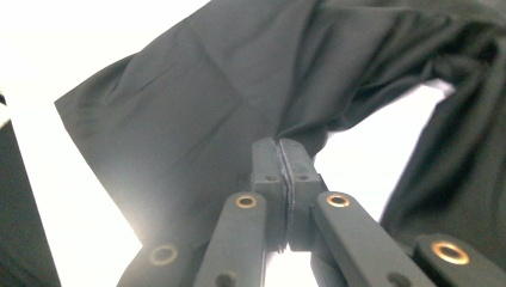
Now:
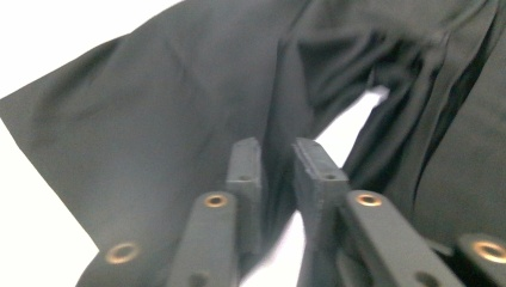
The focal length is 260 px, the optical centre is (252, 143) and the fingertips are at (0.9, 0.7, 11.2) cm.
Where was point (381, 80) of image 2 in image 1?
[440, 71]
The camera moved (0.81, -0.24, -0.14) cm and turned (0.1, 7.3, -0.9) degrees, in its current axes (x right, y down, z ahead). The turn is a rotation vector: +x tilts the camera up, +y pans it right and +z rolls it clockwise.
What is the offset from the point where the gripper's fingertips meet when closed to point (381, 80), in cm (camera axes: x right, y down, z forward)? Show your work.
Match in image 1: (440, 71)
Lens distortion: small
Corrected for the turn = (440, 71) rotated by (-0.1, -7.3, 0.9) degrees = (394, 80)
Shift in x = 394 - 381 = 13 px
Pixels from centre = 394 - 252 = 142 px
Depth = (focal length · move right - pixels from centre · move ahead) / shift = (260 · 0.81 - 142 · (-0.14)) / 13 = (210.6 - (-19.88)) / 13 = 230.48 / 13 = 17.7 cm
Right of the camera = (x - centre x) · depth / focal length = (381 - 252) · 17.7 / 260 = 8.8 cm
Down from the camera = (y - centre y) · depth / focal length = (80 - 143) · 17.7 / 260 = -4.3 cm
From the fingertips = (right, down, depth) - fingertips = (8.8, -4.3, 17.7) - (0.9, 0.7, 11.2) = (7.9, -5.0, 6.5) cm
Would the fingertips close on that exact spot? no
